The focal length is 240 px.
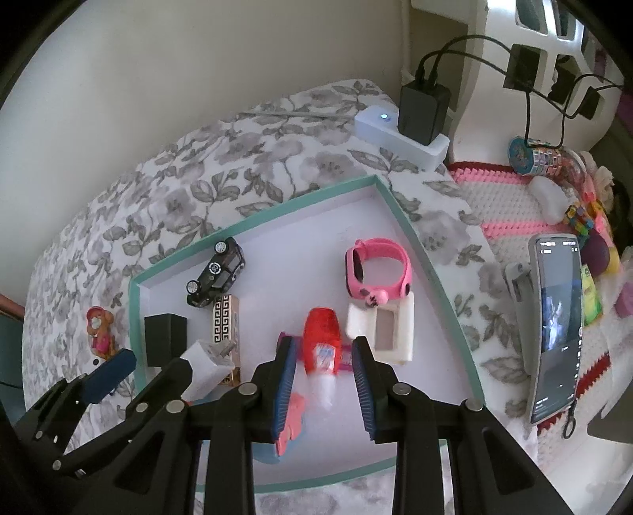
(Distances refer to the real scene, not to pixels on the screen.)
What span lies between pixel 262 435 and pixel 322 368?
0.311 feet

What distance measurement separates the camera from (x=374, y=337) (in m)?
0.163

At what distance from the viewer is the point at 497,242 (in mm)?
210

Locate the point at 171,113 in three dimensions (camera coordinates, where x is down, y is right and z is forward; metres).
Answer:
(-0.331, -0.297, 0.333)

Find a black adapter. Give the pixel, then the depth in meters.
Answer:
(423, 109), 0.178 meters

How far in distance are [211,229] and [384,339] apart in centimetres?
22.1

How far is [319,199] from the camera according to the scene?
220mm

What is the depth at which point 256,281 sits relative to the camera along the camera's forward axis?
0.727ft

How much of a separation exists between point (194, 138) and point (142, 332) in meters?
0.343

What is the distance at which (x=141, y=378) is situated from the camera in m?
0.185

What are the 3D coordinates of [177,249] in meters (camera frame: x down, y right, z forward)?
(-0.036, -0.173, 0.258)

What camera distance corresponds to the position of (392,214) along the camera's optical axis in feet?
0.695

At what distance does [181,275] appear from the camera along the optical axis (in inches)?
9.43

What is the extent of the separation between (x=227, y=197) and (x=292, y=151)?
101mm

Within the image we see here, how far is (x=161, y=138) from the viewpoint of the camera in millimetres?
370

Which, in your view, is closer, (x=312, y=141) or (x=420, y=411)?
(x=420, y=411)

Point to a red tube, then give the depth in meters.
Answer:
(321, 349), 0.159 meters

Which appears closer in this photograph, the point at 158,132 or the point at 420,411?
the point at 420,411

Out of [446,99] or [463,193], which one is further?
[463,193]
